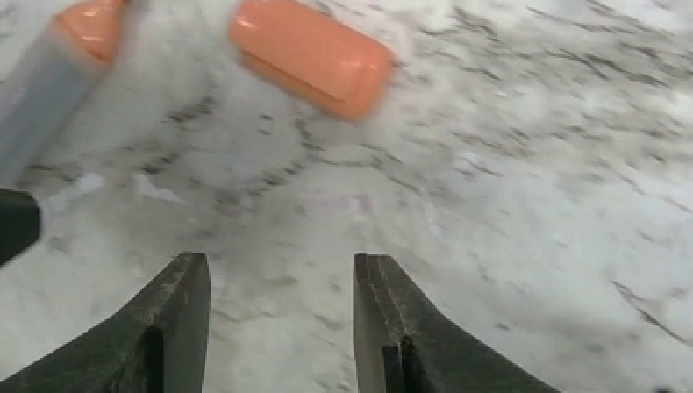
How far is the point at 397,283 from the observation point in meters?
0.123

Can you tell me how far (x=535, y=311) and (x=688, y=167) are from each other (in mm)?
55

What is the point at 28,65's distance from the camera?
0.779ft

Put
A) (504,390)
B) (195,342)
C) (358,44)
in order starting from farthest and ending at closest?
1. (358,44)
2. (195,342)
3. (504,390)

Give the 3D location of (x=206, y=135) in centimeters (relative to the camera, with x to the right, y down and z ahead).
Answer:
(-4.4, -1.9, 23.3)

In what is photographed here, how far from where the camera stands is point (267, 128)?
22.9 cm

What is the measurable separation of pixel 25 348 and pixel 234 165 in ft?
0.320

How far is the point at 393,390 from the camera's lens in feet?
0.304

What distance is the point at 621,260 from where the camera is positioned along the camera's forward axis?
0.680ft

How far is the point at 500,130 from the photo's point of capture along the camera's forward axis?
0.213 metres

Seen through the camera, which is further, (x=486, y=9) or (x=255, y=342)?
(x=255, y=342)

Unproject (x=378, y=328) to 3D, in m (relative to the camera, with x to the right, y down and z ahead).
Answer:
(0.004, 0.019, 0.111)

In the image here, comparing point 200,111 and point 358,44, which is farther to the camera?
point 200,111

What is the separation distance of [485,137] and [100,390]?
0.153 metres

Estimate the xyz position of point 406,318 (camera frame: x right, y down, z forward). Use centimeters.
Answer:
(0.8, 1.7, 10.6)

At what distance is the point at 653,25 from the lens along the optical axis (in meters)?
0.202

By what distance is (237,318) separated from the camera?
0.234m

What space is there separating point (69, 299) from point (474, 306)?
131 millimetres

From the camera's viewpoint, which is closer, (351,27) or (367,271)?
(367,271)

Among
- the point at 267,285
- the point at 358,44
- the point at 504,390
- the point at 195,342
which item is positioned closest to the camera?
the point at 504,390

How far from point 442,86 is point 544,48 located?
2.9cm

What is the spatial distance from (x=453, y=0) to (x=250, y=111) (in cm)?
6.8

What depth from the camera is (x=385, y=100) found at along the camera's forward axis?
0.220m
